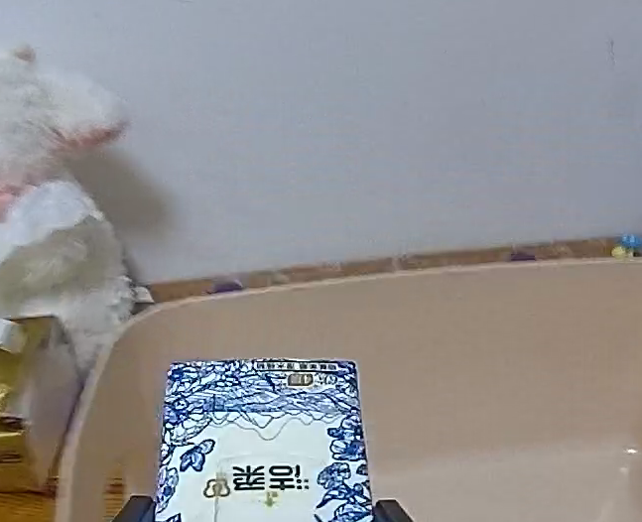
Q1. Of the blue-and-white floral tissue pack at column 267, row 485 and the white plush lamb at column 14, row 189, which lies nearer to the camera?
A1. The blue-and-white floral tissue pack.

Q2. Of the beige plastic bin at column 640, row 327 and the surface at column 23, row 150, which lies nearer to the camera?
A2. The beige plastic bin at column 640, row 327.

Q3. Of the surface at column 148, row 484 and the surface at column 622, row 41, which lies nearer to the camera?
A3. The surface at column 148, row 484.

